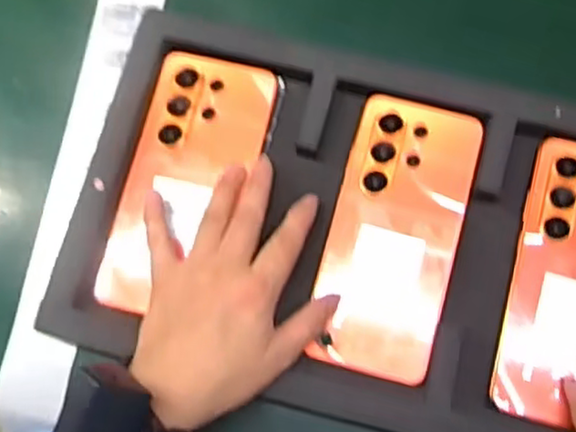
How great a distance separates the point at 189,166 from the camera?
445 mm

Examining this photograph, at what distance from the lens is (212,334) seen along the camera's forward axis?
1.221ft

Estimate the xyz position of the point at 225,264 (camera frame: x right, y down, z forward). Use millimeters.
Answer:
(-36, 28, 394)

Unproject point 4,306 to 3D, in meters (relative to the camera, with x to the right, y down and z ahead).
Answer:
(-0.183, 0.058, 0.449)

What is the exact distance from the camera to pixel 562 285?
413 mm

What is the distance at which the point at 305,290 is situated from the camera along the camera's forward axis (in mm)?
418

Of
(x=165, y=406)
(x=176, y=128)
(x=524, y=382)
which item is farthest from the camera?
(x=176, y=128)

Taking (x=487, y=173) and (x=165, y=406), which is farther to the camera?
(x=487, y=173)

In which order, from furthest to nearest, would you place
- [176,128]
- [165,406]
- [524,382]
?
[176,128] > [524,382] > [165,406]

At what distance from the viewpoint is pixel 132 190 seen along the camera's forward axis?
1.433 feet

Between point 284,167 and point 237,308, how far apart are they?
4.26 inches

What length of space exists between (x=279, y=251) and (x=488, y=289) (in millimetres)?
130

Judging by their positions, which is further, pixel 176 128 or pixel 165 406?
pixel 176 128

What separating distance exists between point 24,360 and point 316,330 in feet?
0.630

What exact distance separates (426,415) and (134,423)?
0.167m

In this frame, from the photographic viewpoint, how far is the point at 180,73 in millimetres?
451

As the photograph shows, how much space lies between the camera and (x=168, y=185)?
0.442 m

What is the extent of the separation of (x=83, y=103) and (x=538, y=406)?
0.352 metres

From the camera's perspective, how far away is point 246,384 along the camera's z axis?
37.4 cm

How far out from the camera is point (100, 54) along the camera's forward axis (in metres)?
0.481

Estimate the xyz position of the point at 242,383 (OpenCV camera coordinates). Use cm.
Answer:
(-2.4, 9.1, 37.3)

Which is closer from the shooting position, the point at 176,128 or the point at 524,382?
the point at 524,382

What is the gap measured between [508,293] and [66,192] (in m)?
0.293
